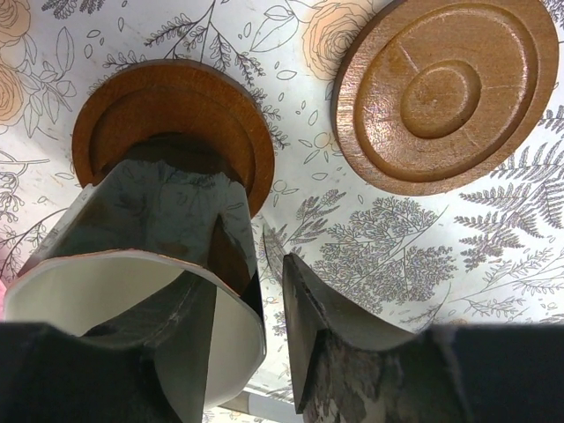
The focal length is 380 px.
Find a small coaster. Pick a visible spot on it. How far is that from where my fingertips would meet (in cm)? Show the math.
Where the fingertips would meet: pixel (249, 262), depth ≈ 14.9 cm
Small coaster: pixel (446, 79), depth ≈ 19.1 cm
Ahead = object depth − fingertip depth = 19.1 − 14.9 = 4.2 cm
Right of the fingertips ≈ 9.9 cm
Down from the fingertips ≈ -8.7 cm
Straight-line distance = √(ahead² + right² + down²) = √(4.2² + 9.9² + (-8.7)²) = 13.8 cm
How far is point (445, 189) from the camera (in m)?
0.220
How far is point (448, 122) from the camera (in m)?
0.203
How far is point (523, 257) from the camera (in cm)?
26.8
